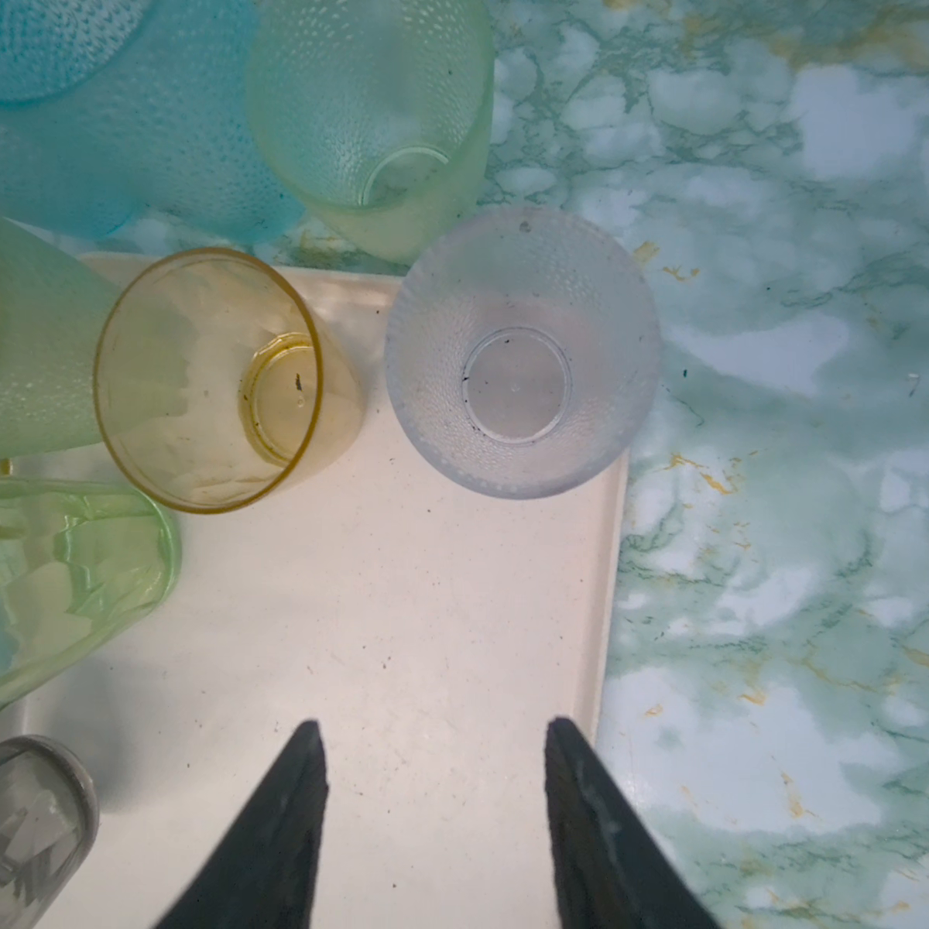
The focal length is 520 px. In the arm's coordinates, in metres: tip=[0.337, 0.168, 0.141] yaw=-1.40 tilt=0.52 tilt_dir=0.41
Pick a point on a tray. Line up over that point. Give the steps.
Tray: at (371, 628)
Going straight down, the gripper lands at: (463, 590)
Error right in the image ≈ -0.040 m
Error up in the image ≈ -0.016 m
Image right, in the arm's axes = (cos(yaw), sin(yaw)) = (cos(-1.40), sin(-1.40)) = (0.170, -0.985)
Image up, in the arm's axes = (-sin(yaw), cos(yaw)) = (0.985, 0.170)
Move = error right × image right + error up × image up = -0.040 × (0.170, -0.985) + (-0.016) × (0.985, 0.170) = (-0.023, 0.037) m
New position = tip + move = (0.337, 0.168) + (-0.023, 0.037) = (0.314, 0.205) m
Distance to move = √((-0.023)² + 0.037²) = 0.044 m
Lined up before moving (within 0.02 m)? 0.044 ≥ 0.02, so no
